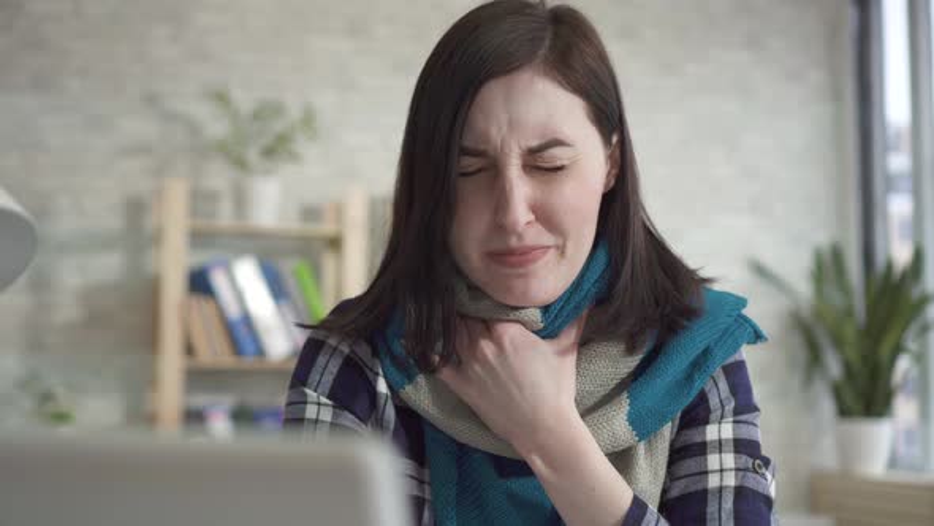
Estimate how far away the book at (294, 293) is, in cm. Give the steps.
Edge pixels: (283, 259), (303, 322)
Physical size ≈ 24.9 cm
Size in pixels = √((303 - 283)² + (322 - 259)²) = 66 px
Focal length ≈ 980 px
Depth = focal length · physical size / size in pixels = 980 · 24.9 / 66 = 369.7 cm
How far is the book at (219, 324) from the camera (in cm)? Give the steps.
Edge pixels: (210, 297), (225, 359)
Physical size ≈ 23.4 cm
Size in pixels = √((225 - 210)² + (359 - 297)²) = 64 px
Depth = focal length · physical size / size in pixels = 980 · 23.4 / 64 = 358.3 cm
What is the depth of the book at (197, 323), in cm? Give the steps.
Edge pixels: (187, 295), (204, 360)
Physical size ≈ 24.4 cm
Size in pixels = √((204 - 187)² + (360 - 295)²) = 67 px
Depth = focal length · physical size / size in pixels = 980 · 24.4 / 67 = 356.9 cm
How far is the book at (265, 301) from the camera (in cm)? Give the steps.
Edge pixels: (239, 256), (283, 360)
Physical size ≈ 41.4 cm
Size in pixels = √((283 - 239)² + (360 - 256)²) = 113 px
Depth = focal length · physical size / size in pixels = 980 · 41.4 / 113 = 359.0 cm
